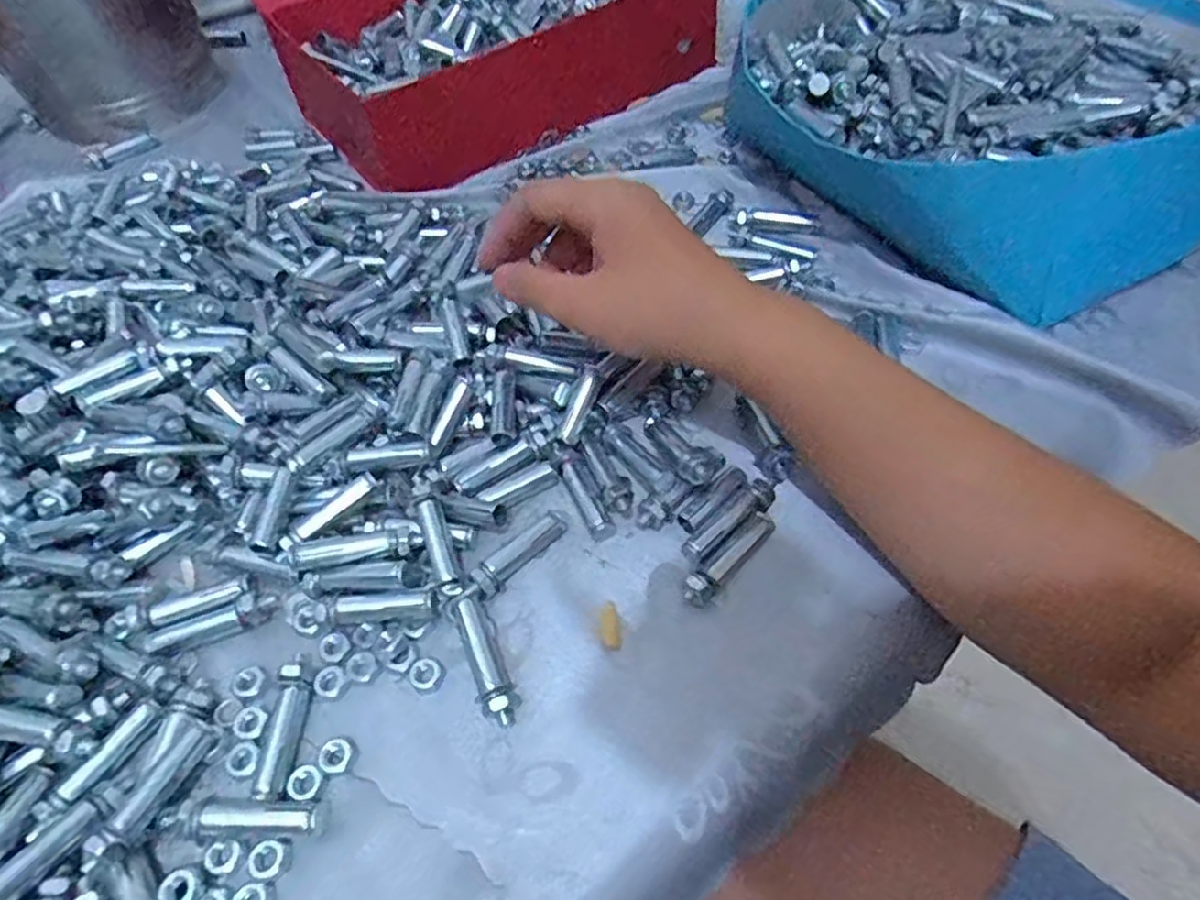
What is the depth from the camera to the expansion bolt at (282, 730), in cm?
28.0
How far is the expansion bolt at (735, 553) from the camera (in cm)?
31.0
